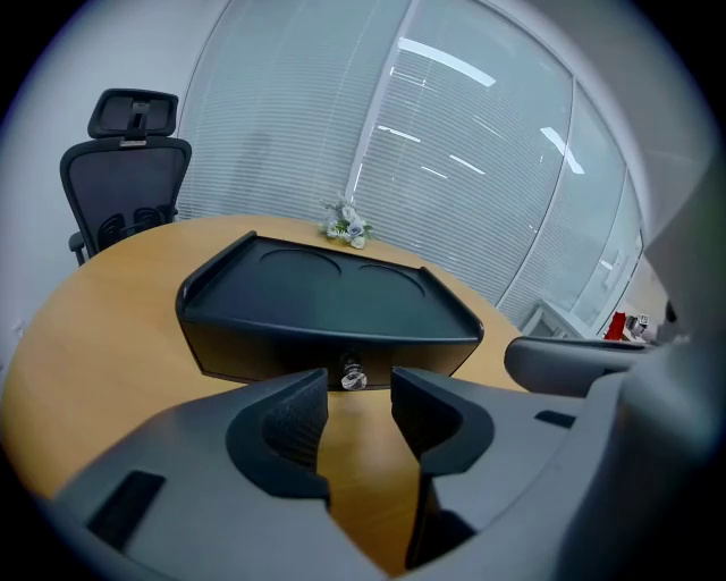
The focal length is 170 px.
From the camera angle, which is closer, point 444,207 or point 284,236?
point 284,236

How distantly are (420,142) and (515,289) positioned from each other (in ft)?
3.239

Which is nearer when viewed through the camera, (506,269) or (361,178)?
(361,178)

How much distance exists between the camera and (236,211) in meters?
0.671

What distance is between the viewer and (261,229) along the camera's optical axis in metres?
0.395

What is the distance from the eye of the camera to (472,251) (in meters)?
0.751

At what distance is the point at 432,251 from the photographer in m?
0.758

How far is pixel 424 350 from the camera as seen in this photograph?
4.63 inches

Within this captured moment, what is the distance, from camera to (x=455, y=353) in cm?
12.9

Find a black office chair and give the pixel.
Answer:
(126, 171)

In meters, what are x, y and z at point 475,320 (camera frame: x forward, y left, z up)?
(0.134, -0.101, -0.028)

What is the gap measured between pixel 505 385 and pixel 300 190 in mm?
847

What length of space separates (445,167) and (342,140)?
430 millimetres

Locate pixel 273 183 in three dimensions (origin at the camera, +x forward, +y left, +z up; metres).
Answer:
(0.620, 0.375, 0.457)

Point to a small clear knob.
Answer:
[353, 376]

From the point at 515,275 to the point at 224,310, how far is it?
1.232 metres

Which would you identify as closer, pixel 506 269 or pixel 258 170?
pixel 258 170

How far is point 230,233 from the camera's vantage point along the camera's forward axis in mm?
330

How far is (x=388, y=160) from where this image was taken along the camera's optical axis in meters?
0.576
